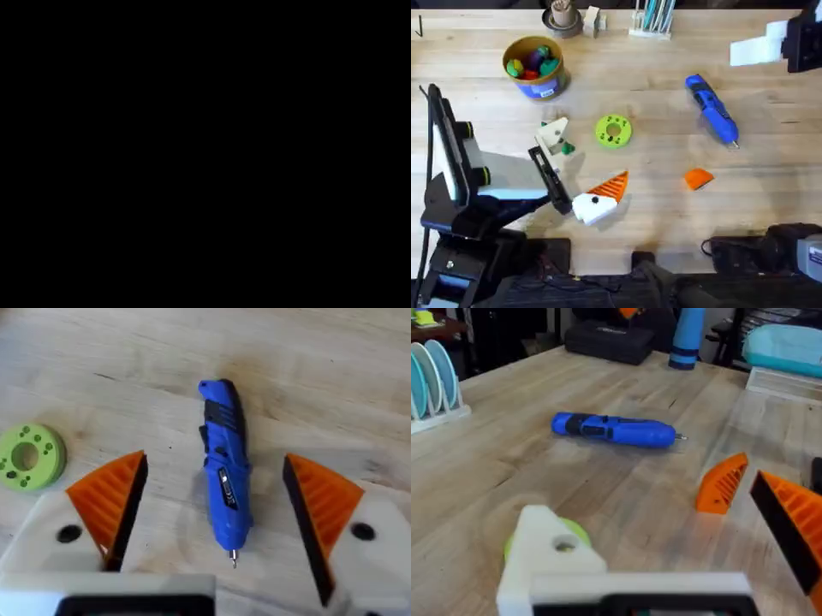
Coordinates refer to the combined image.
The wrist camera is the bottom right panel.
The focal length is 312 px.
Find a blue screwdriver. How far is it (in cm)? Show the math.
Pixel: (614, 429)
Endpoints: (551, 424), (685, 437)
Span in the image = √((685 - 551)² + (437 - 424)²) = 135 px
True span ≈ 23.4 cm
Depth = focal length · true span / span in the image = 312 · 23.4 / 135 = 54.1 cm
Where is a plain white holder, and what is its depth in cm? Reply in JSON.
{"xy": [432, 422], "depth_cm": 52.1}
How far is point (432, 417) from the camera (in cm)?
52.2
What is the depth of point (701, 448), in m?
0.537
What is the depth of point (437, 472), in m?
0.432
